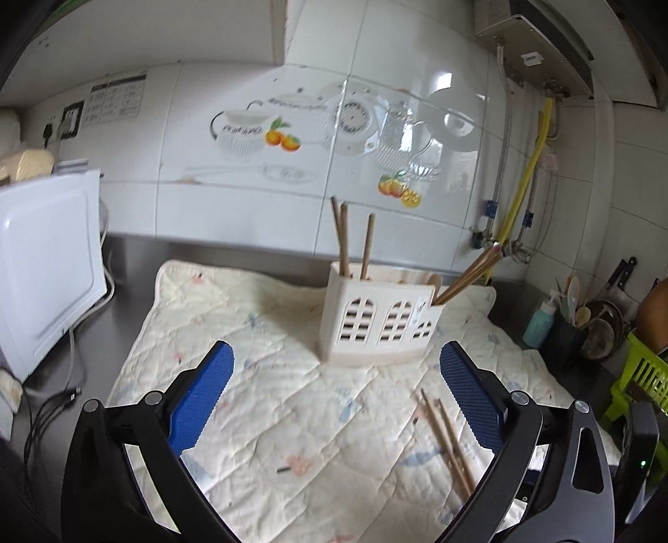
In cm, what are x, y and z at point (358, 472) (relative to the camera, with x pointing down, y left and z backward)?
(20.9, -2.2, -20.6)

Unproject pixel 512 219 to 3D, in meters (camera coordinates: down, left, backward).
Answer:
(-0.126, -0.441, -0.528)

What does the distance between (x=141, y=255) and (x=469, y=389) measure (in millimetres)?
562

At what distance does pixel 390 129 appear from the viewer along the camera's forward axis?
1.438 ft

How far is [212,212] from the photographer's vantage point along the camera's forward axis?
1.419 ft

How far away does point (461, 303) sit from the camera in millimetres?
581

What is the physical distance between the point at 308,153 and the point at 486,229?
0.431 m

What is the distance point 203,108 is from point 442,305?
0.546 meters

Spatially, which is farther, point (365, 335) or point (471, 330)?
point (471, 330)

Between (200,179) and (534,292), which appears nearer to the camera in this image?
(200,179)

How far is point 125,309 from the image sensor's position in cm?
36.7

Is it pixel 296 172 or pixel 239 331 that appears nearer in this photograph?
pixel 239 331

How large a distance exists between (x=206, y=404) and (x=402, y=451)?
257mm

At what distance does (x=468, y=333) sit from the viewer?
533mm

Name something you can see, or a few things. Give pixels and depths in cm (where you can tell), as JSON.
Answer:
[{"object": "green rack", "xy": [638, 376]}, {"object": "teal bottle", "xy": [539, 321], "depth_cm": 50.2}, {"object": "white appliance", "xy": [42, 258]}, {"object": "white utensil holder", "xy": [378, 321], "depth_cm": 35.8}, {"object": "quilted mat", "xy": [258, 396], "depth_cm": 28.1}]

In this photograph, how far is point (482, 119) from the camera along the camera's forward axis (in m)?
0.458

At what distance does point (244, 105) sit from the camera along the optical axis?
371mm

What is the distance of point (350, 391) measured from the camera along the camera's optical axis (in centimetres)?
32.2
